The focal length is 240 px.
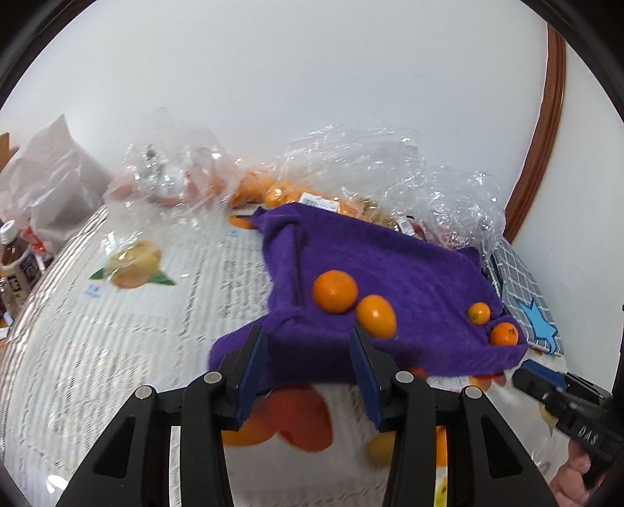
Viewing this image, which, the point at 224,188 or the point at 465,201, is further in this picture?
the point at 465,201

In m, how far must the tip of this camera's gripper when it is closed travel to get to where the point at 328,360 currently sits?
0.036

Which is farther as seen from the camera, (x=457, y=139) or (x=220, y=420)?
(x=457, y=139)

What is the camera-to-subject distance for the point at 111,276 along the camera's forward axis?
164mm

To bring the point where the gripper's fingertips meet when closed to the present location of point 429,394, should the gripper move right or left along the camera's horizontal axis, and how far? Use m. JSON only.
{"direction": "right", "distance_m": 0.041}

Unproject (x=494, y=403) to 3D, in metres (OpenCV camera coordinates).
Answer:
(0.202, 0.145, 0.171)

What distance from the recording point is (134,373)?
0.117 metres

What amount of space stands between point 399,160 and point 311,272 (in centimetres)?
30.8

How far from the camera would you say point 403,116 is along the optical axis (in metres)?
0.378

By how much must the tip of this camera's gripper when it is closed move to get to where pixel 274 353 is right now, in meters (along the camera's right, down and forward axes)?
(-0.020, 0.015, 0.008)

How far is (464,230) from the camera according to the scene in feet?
1.280

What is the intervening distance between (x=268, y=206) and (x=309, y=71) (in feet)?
0.840

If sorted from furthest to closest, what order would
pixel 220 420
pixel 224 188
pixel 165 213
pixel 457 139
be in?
pixel 457 139 → pixel 224 188 → pixel 165 213 → pixel 220 420

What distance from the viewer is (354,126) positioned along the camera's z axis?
339mm

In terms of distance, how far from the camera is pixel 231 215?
307 millimetres

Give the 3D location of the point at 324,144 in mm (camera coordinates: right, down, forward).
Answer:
(27, -209, 361)

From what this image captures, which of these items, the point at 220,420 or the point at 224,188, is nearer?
the point at 220,420

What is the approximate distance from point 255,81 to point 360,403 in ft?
1.514

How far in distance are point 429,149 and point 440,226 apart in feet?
0.602

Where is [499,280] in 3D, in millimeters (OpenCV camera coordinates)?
(368, 21, 354)

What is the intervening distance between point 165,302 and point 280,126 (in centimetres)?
34.5

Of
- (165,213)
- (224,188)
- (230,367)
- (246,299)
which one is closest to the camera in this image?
(230,367)

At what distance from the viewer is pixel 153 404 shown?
58 mm

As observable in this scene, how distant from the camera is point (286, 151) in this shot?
0.354 metres

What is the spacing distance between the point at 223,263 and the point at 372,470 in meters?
0.220

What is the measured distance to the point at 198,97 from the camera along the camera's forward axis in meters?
0.301

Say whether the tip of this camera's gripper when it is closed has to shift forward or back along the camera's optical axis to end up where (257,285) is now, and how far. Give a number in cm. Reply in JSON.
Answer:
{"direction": "forward", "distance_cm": 9.0}
